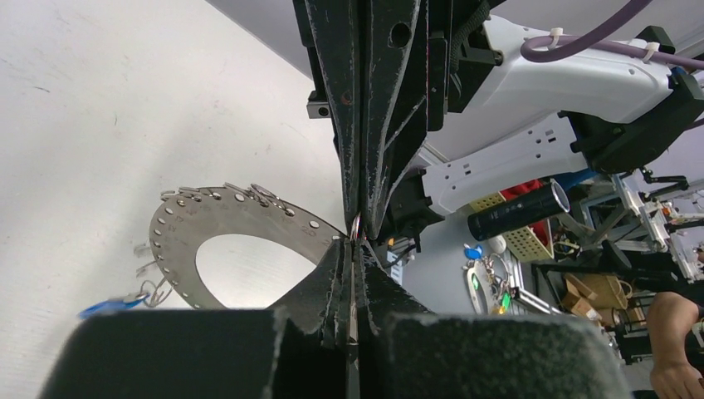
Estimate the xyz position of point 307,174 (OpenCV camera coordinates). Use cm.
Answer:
(-7.8, -4.5, 57.4)

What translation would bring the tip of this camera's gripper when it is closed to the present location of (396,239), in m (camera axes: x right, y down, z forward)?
(0.071, 0.046, 0.480)

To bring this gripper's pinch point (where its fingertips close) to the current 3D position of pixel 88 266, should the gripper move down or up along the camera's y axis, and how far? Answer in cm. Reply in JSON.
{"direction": "down", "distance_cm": 4.2}

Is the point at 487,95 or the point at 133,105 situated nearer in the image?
the point at 487,95

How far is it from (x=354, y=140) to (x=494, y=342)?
0.123 m

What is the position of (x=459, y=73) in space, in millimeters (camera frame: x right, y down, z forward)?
(73, -92, 255)

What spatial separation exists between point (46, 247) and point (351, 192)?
33.7 centimetres

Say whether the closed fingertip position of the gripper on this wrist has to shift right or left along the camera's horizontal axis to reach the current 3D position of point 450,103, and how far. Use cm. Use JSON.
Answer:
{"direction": "right", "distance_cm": 7.2}

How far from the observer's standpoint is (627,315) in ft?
10.120

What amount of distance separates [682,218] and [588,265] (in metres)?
0.745

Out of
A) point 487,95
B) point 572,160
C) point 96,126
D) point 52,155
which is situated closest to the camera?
point 487,95

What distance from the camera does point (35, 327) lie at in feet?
0.987

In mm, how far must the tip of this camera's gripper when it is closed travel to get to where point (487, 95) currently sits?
218

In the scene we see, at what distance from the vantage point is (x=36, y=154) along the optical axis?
1.141 feet

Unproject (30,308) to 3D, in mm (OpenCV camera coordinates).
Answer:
(-278, 90, 304)

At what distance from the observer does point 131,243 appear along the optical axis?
37.3 centimetres

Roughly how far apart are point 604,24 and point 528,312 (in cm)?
77.0

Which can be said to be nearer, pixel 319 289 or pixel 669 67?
pixel 319 289

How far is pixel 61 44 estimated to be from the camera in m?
0.401

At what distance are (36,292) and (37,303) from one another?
10 mm

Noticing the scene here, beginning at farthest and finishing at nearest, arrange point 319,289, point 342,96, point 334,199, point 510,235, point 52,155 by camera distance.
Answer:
point 510,235 > point 334,199 > point 52,155 > point 342,96 > point 319,289

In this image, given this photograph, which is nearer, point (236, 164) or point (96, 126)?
point (96, 126)

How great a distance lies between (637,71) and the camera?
1.118 ft

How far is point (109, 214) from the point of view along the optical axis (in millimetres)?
369

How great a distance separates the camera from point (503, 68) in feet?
0.948

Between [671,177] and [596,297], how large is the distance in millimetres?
1152

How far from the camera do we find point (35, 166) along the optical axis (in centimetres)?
34.3
